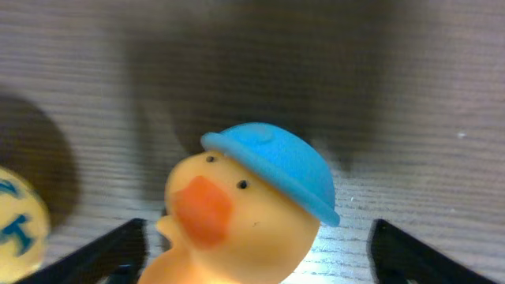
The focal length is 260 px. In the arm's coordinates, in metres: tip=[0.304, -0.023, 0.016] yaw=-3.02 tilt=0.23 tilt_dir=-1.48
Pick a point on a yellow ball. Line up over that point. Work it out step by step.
Yellow ball: pixel (25, 225)
Spot straight below the gripper: (251, 233)
Error right in the picture ≈ -0.084 m
Error up in the picture ≈ 0.001 m
Picture right, in the arm's axes = (cos(yaw), sin(yaw)) = (cos(-3.02), sin(-3.02)) = (-0.993, -0.121)
Picture up, in the arm's axes = (-sin(yaw), cos(yaw)) = (0.121, -0.993)
Move = error right × picture right + error up × picture up = -0.084 × (-0.993, -0.121) + 0.001 × (0.121, -0.993) = (0.084, 0.009) m
New position = tip + move = (0.304, -0.023) + (0.084, 0.009) = (0.388, -0.014) m
Distance to move = √(0.084² + 0.009²) = 0.084 m
Lined up before the move (within 0.02 m)? 0.084 ≥ 0.02, so no
